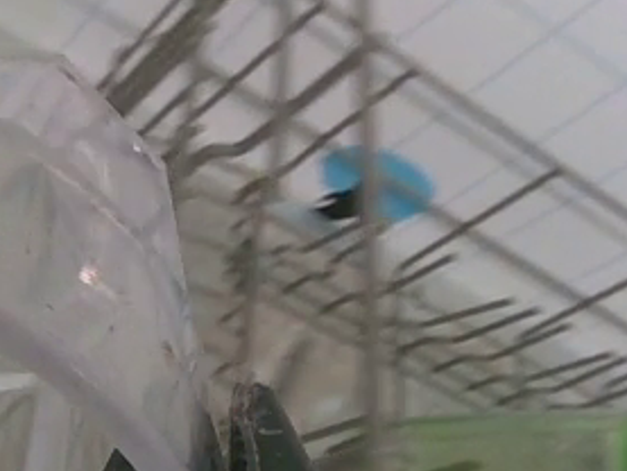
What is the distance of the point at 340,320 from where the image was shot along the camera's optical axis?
1.875 feet

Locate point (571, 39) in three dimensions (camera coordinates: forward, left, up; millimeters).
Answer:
(535, -151, 116)

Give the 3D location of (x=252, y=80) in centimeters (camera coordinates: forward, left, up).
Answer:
(55.1, 3.8, 9.7)

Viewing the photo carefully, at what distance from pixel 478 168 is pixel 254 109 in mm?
161

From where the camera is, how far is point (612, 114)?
1.909ft

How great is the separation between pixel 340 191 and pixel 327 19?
0.150 meters

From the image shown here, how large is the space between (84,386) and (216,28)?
18.43 inches

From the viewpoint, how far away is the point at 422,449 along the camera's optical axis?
1.325 ft

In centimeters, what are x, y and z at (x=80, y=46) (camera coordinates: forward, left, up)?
(52.8, 14.4, 11.6)

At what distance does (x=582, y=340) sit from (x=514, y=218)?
0.558 ft

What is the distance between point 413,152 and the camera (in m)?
0.607

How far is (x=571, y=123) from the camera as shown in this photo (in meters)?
0.588

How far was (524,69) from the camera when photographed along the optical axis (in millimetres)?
552

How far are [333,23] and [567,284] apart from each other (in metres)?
0.311

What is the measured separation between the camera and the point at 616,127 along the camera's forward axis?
23.27 inches

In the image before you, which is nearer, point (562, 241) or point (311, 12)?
point (311, 12)

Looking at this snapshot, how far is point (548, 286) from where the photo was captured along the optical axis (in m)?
0.712

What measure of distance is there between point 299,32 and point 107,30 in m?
0.117

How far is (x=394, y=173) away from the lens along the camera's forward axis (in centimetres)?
62.3
